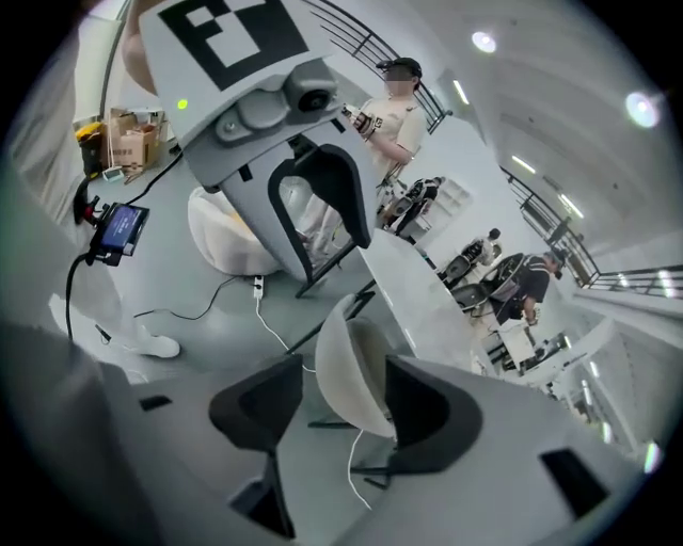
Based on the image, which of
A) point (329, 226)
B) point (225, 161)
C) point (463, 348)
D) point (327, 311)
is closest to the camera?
point (225, 161)

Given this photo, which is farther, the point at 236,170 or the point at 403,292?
the point at 403,292

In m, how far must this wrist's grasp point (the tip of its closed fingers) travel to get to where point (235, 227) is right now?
0.861

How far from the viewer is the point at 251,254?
0.850 m

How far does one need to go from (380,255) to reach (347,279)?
101.3 centimetres

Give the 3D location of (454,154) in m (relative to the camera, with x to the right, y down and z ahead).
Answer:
(2.850, -3.143, 3.071)

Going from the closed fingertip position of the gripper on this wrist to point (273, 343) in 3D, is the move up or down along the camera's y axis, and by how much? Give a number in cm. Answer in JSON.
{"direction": "down", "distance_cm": 37.2}

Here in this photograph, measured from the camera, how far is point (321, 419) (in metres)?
0.756

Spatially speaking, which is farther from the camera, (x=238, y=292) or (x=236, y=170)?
(x=238, y=292)

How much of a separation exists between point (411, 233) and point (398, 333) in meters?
3.366

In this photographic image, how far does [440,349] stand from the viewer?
479 mm

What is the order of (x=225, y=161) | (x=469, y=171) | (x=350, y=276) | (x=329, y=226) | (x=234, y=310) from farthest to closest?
(x=469, y=171)
(x=350, y=276)
(x=329, y=226)
(x=234, y=310)
(x=225, y=161)

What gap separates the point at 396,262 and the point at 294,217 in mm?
1779

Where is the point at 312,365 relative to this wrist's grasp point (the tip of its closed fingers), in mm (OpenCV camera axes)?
(-200, 538, 861)

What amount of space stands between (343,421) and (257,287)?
1056mm

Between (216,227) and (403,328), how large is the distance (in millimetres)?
935

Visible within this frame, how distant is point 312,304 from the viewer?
1261mm

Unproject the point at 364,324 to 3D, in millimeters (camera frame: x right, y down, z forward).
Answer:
(102, 241, 764)

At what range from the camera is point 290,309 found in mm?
1129

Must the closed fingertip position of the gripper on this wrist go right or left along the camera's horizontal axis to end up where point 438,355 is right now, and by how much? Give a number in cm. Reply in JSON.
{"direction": "right", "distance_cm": 31.7}

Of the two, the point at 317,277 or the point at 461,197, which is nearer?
the point at 317,277

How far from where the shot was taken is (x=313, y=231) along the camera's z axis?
52.89 inches

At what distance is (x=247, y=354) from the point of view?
0.783m

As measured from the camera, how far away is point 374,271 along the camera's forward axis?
1.909ft

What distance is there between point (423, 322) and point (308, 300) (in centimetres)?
93.6

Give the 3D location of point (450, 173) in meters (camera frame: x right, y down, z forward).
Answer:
(2.714, -2.596, 3.220)

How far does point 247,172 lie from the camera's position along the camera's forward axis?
75 mm
